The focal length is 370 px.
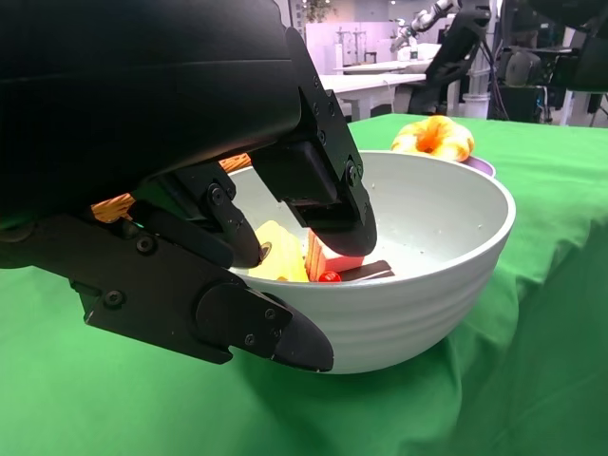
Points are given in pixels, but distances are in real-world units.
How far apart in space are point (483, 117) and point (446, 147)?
2.508 metres

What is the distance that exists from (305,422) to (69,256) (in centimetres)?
15.7

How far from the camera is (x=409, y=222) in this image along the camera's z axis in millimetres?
322

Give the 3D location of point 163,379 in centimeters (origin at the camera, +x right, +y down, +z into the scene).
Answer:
(-9.1, 9.3, 22.8)

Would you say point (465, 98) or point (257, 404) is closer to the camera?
point (257, 404)

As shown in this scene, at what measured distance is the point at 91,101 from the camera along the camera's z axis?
2.47 inches

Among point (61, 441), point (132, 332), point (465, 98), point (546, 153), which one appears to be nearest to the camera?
point (132, 332)

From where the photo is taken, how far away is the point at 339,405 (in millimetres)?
202

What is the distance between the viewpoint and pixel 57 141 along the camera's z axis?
0.060 meters

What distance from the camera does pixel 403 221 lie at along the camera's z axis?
32.6cm

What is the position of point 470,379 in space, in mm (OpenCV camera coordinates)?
(96, 90, 221)

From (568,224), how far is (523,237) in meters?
0.055

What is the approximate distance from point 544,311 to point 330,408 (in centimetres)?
21.8

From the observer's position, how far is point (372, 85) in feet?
4.399

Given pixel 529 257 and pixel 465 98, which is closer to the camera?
pixel 529 257

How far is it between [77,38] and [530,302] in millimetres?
325

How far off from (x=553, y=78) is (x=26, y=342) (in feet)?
1.489

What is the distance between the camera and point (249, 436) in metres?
0.189

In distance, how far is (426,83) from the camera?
72.33 inches

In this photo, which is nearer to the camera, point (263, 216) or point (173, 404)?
point (173, 404)

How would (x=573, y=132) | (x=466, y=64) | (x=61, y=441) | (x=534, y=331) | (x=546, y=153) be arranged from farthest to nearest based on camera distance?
(x=466, y=64) → (x=573, y=132) → (x=546, y=153) → (x=534, y=331) → (x=61, y=441)

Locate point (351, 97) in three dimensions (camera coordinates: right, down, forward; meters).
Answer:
(0.151, -0.474, 1.337)

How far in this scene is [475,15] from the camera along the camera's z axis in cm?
173.4
